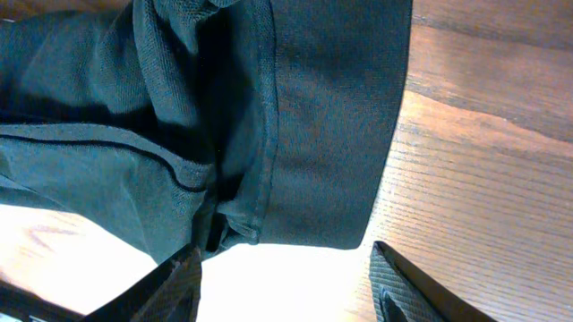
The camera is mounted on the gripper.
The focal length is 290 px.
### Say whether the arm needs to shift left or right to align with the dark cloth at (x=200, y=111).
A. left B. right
A.

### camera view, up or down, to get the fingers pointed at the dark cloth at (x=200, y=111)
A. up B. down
A.

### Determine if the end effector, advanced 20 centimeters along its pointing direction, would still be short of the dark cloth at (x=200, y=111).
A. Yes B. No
B.

